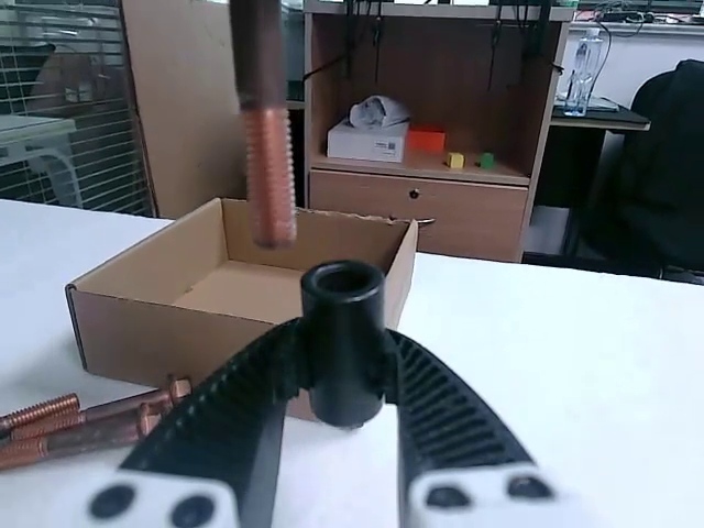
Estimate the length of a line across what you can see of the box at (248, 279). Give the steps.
Physical size ≈ 21.2 cm
Edge pixels: (74, 327), (417, 233)
Apparent size = √((417 − 74)² + (327 − 233)²) = 356 px
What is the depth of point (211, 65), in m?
1.410
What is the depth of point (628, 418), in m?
0.257
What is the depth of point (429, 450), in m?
0.087
